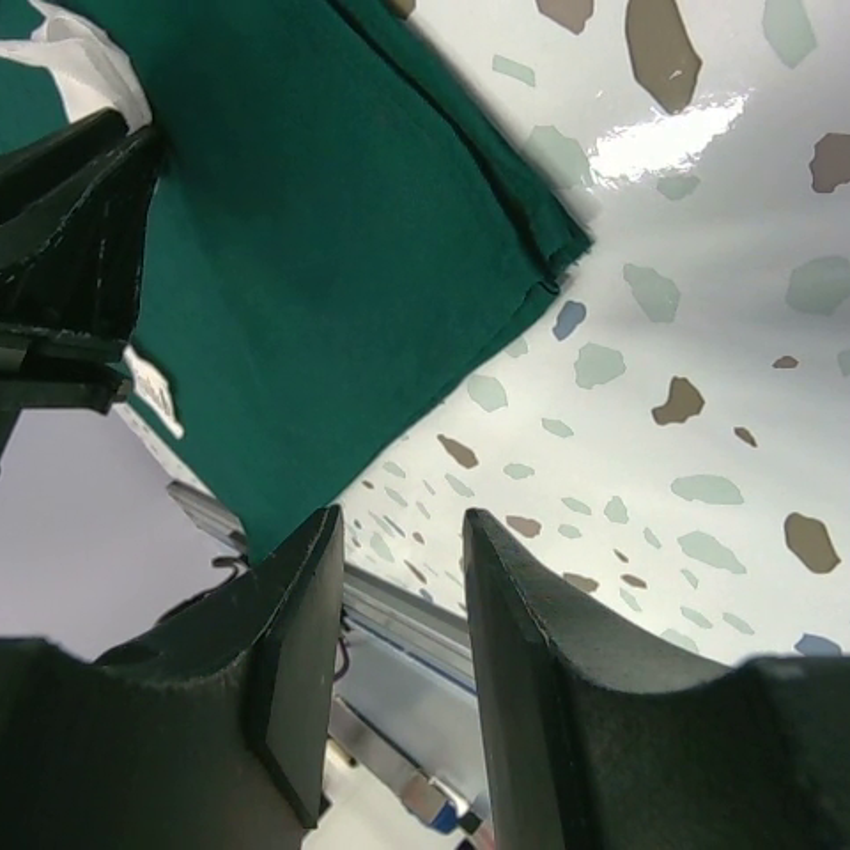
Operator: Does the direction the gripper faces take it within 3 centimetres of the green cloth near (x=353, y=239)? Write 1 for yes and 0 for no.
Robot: 1
